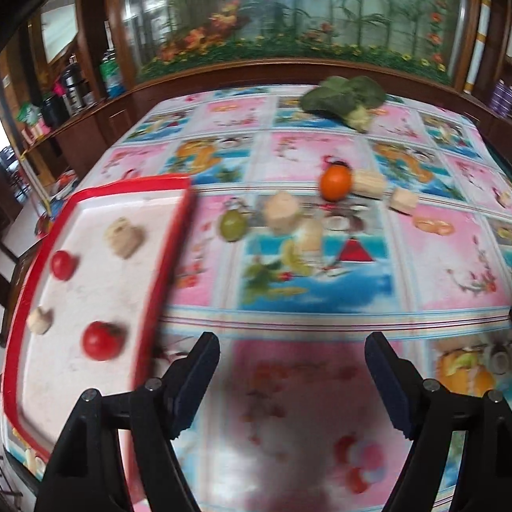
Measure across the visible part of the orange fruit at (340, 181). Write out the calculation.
True size ~ 3.0 cm
Edge pixels: (319, 180), (352, 183)
Apparent size = sqrt((352 - 319)**2 + (183 - 180)**2) = 33 px
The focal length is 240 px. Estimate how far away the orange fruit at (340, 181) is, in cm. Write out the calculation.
Depth = focal length * true size / apparent size = 240 * 3.0 / 33 = 21.8 cm
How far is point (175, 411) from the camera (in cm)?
6.3
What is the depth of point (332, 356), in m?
0.15
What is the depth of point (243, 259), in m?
0.20
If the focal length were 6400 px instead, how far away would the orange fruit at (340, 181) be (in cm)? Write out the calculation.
Depth = focal length * true size / apparent size = 6400 * 3.0 / 33 = 581.8 cm
